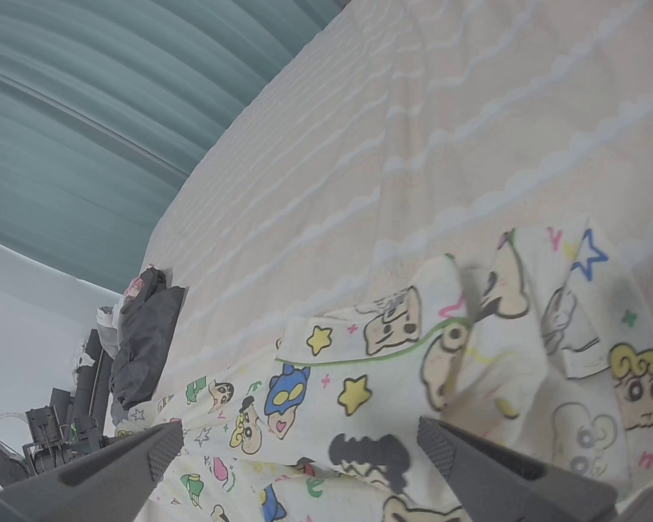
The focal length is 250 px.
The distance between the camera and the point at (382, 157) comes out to 25.1 centimetres.
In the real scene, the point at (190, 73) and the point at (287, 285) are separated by 147.1 centimetres, point to point.
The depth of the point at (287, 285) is 26.2 centimetres.
